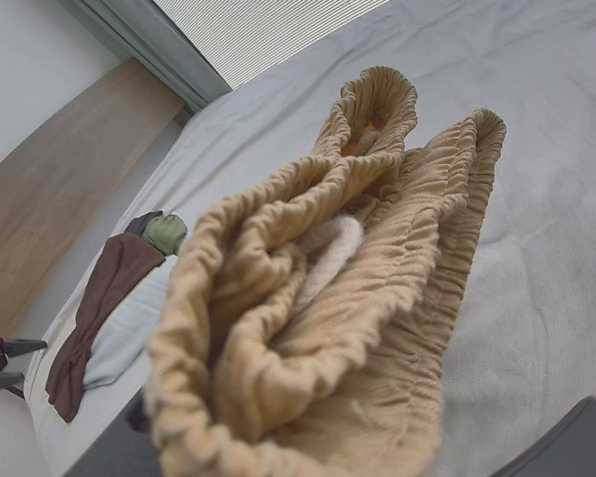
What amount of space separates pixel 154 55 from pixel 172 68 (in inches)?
4.31

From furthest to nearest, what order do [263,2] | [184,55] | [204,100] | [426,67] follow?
1. [204,100]
2. [184,55]
3. [263,2]
4. [426,67]

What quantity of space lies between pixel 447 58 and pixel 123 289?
708 millimetres

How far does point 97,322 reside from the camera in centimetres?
40.1

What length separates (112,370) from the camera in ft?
1.130

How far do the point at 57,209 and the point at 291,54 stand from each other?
3.828 feet

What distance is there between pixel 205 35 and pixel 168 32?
18.1cm

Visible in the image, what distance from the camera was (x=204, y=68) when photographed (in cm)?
103.1

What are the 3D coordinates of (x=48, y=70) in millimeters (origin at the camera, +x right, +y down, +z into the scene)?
(-1032, -702, 644)

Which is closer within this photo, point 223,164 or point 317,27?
point 223,164

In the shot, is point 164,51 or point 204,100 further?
point 204,100

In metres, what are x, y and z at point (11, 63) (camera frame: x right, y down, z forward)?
(-1.122, -0.689, 0.496)

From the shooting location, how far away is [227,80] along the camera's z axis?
1151 millimetres

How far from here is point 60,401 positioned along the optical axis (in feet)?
1.034

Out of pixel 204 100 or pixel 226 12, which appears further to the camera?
pixel 204 100

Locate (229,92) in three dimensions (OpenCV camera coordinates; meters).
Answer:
(-0.310, -0.715, 1.146)

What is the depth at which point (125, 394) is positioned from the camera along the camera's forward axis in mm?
317

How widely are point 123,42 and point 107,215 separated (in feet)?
2.884

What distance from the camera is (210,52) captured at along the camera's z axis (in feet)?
3.401

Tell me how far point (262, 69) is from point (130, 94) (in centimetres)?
65.2

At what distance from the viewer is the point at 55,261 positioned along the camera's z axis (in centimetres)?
64.6

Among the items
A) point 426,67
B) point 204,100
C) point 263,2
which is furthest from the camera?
point 204,100

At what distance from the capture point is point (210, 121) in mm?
959
